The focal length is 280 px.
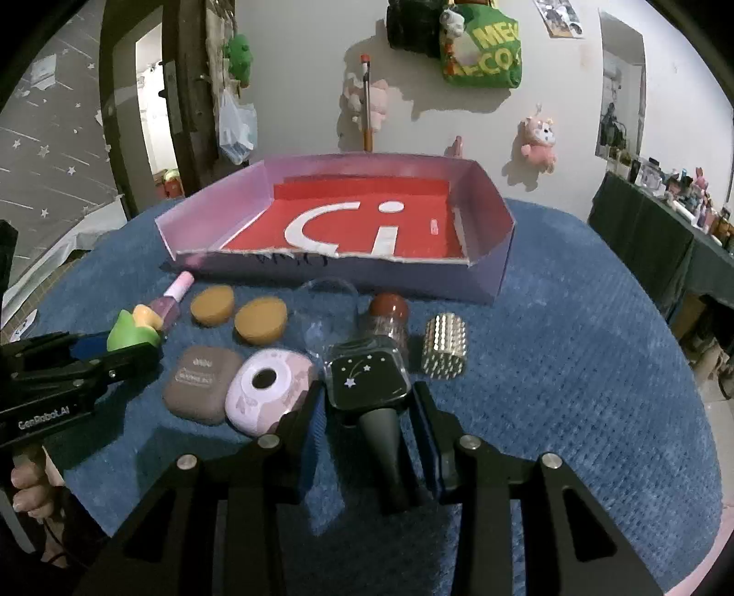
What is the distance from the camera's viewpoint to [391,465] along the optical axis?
9.5 cm

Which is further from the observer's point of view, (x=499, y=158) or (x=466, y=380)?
(x=499, y=158)

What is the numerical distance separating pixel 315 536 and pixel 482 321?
0.556 ft

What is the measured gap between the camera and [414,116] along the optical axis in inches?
38.60

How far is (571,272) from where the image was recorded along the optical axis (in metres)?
0.24

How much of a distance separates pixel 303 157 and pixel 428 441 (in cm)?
40.1

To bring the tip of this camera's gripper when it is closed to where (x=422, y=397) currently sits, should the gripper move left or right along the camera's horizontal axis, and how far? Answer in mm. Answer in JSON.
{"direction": "right", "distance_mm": 19}

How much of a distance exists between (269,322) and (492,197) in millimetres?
212

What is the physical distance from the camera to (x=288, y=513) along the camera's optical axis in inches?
4.01

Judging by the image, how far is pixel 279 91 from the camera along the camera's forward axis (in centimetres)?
97.5

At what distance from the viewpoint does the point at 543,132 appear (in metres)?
0.80

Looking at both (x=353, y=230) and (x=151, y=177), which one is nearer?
(x=353, y=230)

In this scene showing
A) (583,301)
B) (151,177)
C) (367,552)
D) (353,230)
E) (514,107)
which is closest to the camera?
(367,552)

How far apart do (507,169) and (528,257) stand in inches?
43.30

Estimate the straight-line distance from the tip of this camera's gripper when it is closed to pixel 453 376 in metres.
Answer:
0.05

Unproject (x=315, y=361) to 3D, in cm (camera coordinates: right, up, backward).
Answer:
(-3.2, -2.6, -16.8)

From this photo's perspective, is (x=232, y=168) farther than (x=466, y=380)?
Yes

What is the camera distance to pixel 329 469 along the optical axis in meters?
0.12

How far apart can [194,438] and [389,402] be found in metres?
0.12

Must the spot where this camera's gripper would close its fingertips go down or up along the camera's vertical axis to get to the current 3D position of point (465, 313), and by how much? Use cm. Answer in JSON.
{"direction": "up", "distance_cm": 4.0}

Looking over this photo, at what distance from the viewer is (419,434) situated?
92 mm

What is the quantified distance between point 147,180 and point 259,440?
2599 mm

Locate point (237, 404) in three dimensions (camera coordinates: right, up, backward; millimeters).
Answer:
(-63, -42, -122)

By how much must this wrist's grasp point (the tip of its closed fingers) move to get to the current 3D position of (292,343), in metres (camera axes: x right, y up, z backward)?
(-0.051, 0.020, -0.051)

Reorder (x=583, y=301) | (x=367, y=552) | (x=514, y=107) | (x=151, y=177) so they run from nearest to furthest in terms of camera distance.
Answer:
(x=367, y=552)
(x=583, y=301)
(x=514, y=107)
(x=151, y=177)

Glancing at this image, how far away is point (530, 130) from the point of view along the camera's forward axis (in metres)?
0.83

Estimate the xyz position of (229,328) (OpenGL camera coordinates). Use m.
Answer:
(-0.104, -0.008, -0.193)
